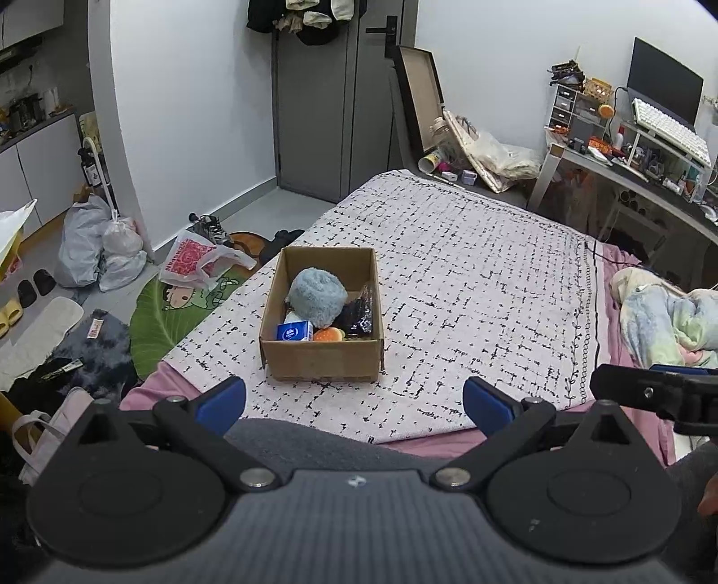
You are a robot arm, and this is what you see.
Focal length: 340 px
Please verify whether the lens is less than 2000 mm from the surface at (640, 240). Answer yes or no.
yes
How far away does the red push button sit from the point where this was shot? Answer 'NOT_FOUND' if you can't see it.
NOT_FOUND
What's the distance to the brown cardboard box located at (321, 360) from the camera position? Answer 'NOT_FOUND' if you can't see it.
roughly 408 mm
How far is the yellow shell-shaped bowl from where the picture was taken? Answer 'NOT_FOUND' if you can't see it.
NOT_FOUND
